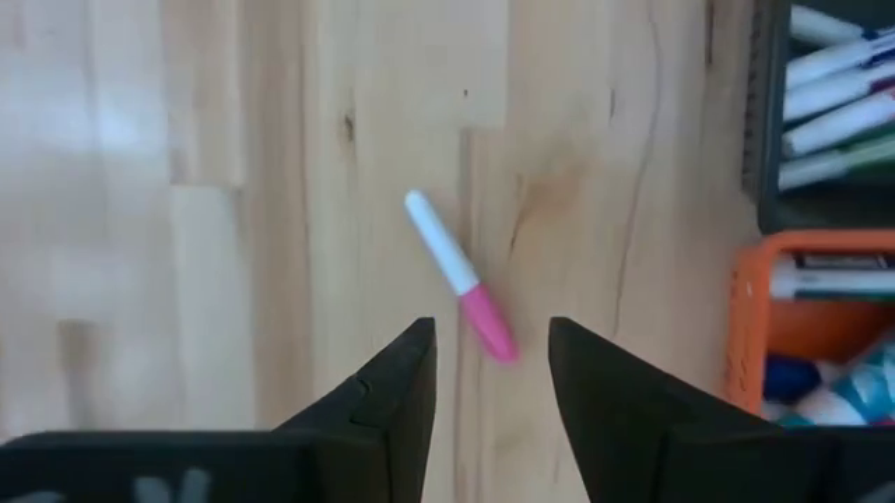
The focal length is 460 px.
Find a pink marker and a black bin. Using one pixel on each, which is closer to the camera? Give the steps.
Pink marker: at (480, 309), depth ≈ 20.1 cm
Black bin: at (846, 203), depth ≈ 15.6 cm
Comparison: 15.6 < 20.1
Closer to the camera: black bin
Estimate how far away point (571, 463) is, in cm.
21.4
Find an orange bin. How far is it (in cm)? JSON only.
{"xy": [806, 329], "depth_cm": 17.3}
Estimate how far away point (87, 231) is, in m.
0.25
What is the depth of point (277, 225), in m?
0.23
